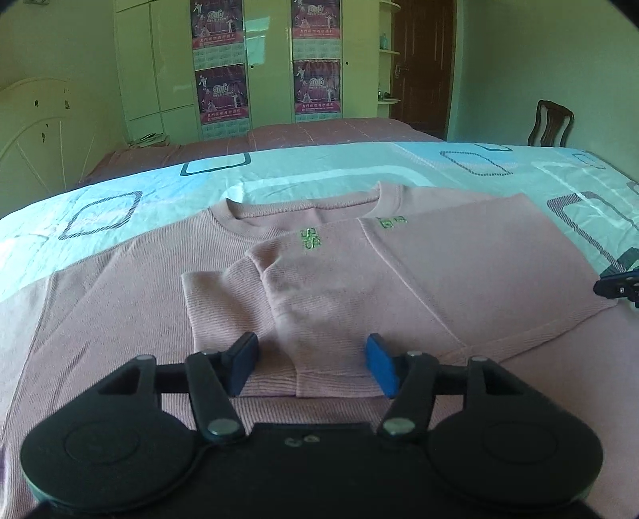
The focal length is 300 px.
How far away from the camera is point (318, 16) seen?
164.8 centimetres

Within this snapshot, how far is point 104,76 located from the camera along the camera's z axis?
4.209ft

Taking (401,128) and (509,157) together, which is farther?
(401,128)

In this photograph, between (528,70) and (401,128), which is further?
(528,70)

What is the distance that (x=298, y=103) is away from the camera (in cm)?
208.1

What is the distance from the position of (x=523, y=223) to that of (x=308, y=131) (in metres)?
1.44

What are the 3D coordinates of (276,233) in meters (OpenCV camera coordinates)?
(-0.030, -0.031, 0.243)

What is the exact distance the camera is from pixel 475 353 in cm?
14.6

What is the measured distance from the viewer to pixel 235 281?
0.19m

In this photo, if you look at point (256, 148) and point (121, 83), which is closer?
point (256, 148)

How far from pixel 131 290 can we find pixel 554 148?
99.7 cm

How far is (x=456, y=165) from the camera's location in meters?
0.40

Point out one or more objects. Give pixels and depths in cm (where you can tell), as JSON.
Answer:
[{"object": "wooden chair", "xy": [551, 124]}, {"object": "sleeve cuff", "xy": [229, 307], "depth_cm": 17.3}, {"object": "small pink knit sweater", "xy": [332, 280], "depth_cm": 19.7}, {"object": "reddish cover", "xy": [280, 140], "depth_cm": 133.5}, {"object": "brown door", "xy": [423, 64], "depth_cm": 244.3}, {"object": "white headboard", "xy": [36, 132]}]

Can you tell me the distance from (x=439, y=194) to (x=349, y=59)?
90.49 inches

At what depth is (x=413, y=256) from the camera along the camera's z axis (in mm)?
217

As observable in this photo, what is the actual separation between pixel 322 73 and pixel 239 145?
1122mm

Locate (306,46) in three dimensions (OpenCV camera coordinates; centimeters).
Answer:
(-4.6, -172.1, 179.5)

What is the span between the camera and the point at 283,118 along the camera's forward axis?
6.986 feet
